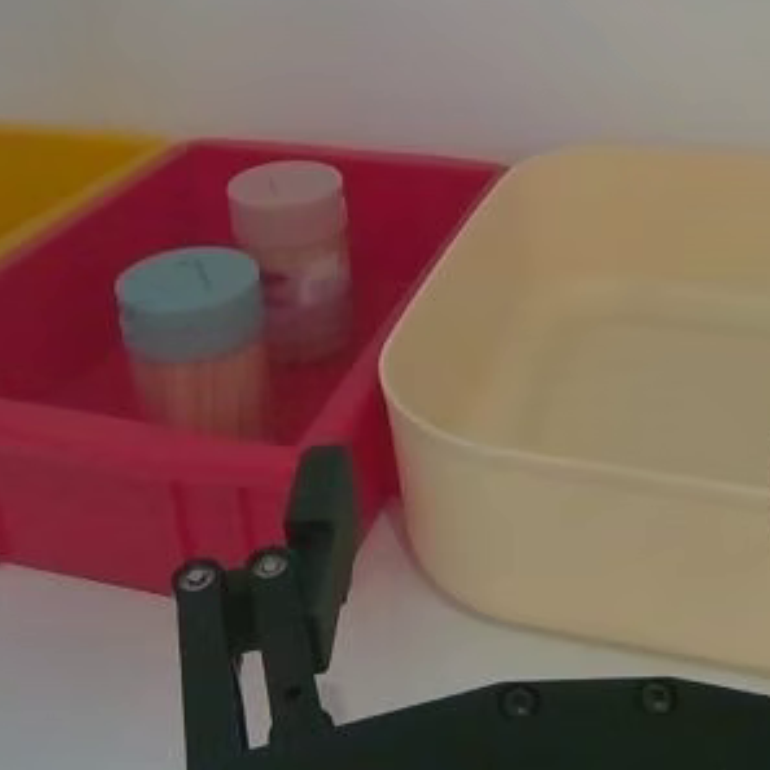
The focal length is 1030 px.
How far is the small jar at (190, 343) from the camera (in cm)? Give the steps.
True span ~ 4.5 cm
Edges: (128, 347), (263, 340)
Apparent span = sqrt((263 - 128)**2 + (347 - 340)**2) = 135 px
Depth = focal length * true span / apparent span = 1030 * 4.5 / 135 = 34.3 cm
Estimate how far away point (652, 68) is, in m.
0.514
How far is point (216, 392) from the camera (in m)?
0.359
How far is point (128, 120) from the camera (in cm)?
59.0
